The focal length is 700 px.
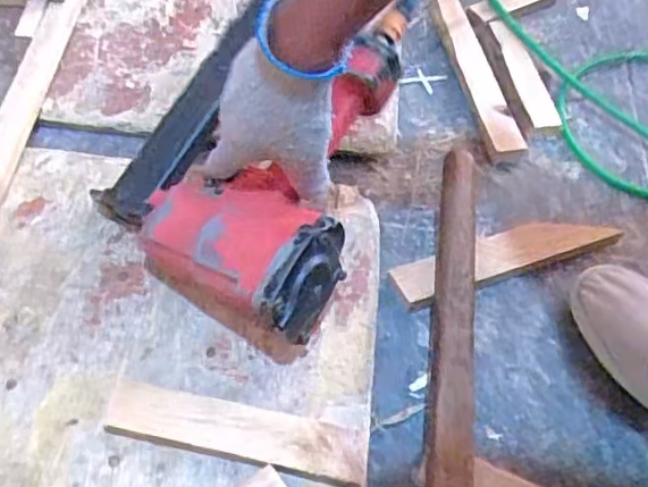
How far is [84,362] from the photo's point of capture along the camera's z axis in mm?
535

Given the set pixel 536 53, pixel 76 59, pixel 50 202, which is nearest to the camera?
pixel 50 202

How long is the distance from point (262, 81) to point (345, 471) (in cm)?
26.9

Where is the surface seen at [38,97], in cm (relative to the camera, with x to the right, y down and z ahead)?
(-28.5, -14.6, 68.0)

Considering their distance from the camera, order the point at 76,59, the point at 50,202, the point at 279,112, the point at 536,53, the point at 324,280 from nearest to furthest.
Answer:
the point at 279,112, the point at 324,280, the point at 50,202, the point at 76,59, the point at 536,53

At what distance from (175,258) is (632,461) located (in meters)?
0.38

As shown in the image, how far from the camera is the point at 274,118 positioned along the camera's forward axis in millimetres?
471

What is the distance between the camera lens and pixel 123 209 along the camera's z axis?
0.59 m

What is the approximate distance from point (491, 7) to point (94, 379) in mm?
617

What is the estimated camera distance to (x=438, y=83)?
76.9 cm

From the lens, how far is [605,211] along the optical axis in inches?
26.70

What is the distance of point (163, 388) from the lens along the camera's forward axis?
0.51m

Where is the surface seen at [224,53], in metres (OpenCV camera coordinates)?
(-0.092, -0.174, 0.633)

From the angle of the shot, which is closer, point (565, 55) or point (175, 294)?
point (175, 294)

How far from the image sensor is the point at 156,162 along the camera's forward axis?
0.58m

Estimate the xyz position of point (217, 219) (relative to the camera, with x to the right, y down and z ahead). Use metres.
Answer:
(-0.081, -0.018, 0.525)

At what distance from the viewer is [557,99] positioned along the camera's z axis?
2.497 ft

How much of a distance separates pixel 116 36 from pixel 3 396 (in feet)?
1.38

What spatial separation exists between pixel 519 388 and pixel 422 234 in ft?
0.54

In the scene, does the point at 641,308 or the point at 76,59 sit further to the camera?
the point at 76,59

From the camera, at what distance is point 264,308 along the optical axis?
0.48 meters

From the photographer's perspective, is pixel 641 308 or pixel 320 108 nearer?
pixel 320 108

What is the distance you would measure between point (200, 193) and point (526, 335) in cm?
29.7
